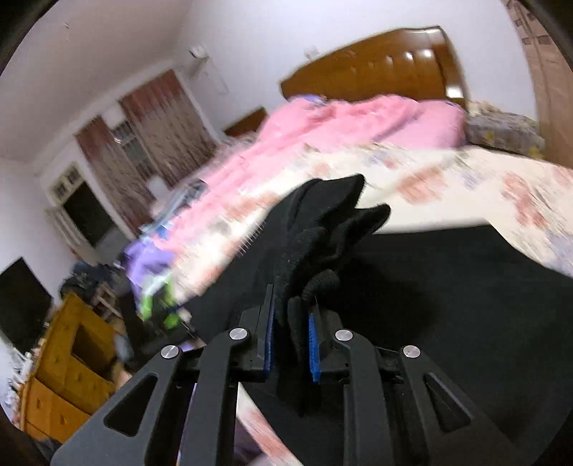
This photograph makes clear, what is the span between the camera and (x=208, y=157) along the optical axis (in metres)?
3.927

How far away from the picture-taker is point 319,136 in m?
1.011

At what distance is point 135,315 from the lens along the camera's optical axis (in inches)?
7.78

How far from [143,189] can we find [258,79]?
2.675 metres

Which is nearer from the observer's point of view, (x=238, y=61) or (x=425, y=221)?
(x=425, y=221)

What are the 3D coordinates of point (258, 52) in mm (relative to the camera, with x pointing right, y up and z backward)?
(-365, 2153, -1860)

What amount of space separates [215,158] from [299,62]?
2239 millimetres

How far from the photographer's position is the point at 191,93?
130.79 inches

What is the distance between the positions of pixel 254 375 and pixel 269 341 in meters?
0.016

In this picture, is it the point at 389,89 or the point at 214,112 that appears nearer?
the point at 389,89

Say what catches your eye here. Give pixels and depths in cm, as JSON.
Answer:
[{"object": "black pants", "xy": [448, 305], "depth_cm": 15.5}]

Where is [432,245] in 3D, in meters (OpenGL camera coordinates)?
(0.163, -0.009, -0.212)

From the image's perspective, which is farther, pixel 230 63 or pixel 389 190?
pixel 230 63

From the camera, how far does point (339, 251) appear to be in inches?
4.62

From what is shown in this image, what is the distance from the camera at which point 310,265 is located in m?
0.110

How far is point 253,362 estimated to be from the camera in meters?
0.066

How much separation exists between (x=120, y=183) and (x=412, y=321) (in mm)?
4217

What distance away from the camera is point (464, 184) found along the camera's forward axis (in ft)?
0.875
